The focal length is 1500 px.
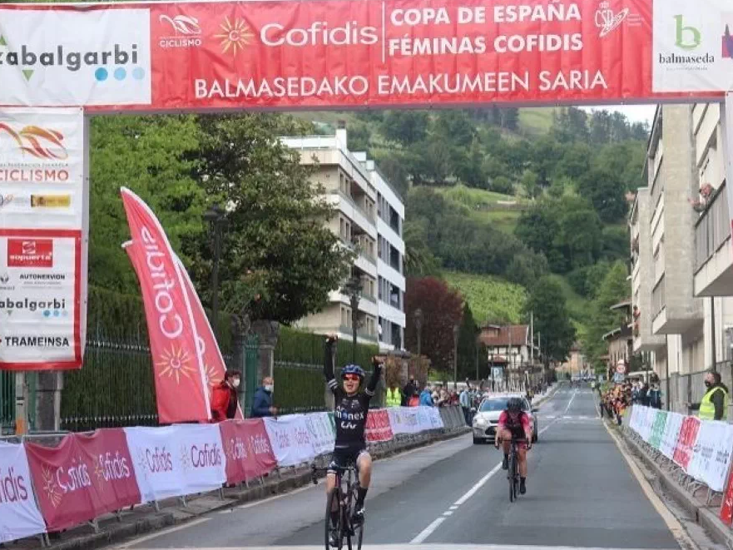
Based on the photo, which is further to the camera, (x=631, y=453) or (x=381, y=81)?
(x=631, y=453)

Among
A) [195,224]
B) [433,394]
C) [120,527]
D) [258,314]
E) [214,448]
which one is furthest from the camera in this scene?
[433,394]

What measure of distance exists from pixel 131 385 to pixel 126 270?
239 inches

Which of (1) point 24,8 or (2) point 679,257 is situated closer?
(1) point 24,8

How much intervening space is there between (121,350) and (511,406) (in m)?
9.26

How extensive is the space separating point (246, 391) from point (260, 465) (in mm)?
14241

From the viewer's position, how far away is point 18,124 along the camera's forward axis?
1822 centimetres

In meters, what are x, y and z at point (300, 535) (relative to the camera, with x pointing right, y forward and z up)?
(-0.73, 16.67, -2.90)

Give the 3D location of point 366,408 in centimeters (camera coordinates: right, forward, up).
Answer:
(0, 1420, -126)

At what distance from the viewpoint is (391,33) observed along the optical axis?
696 inches

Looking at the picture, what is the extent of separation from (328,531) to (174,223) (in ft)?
85.5

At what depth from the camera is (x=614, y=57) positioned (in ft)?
57.9

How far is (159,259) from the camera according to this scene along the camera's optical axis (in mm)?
22163

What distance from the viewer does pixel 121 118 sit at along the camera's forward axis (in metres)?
34.2

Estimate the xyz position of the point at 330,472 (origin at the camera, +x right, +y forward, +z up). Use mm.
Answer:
(-333, 13920, -1832)

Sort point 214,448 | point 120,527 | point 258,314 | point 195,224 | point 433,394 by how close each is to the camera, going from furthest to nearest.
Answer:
point 433,394, point 258,314, point 195,224, point 214,448, point 120,527

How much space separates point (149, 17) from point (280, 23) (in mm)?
1624

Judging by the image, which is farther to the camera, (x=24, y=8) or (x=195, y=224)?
(x=195, y=224)

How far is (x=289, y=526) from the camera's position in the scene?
17915 millimetres

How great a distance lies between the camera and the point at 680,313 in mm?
55001

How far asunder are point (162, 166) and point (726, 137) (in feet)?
71.0

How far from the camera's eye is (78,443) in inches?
630

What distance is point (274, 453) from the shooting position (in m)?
25.5
